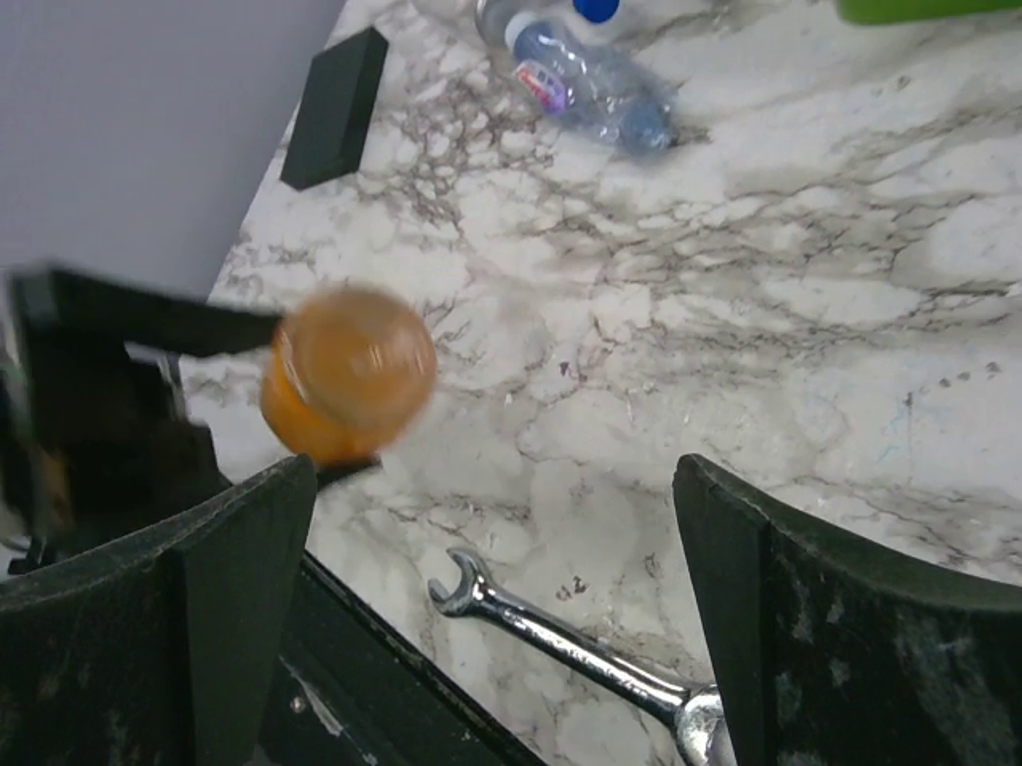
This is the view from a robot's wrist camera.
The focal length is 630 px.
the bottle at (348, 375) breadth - 0.07 m
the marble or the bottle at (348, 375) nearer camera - The bottle
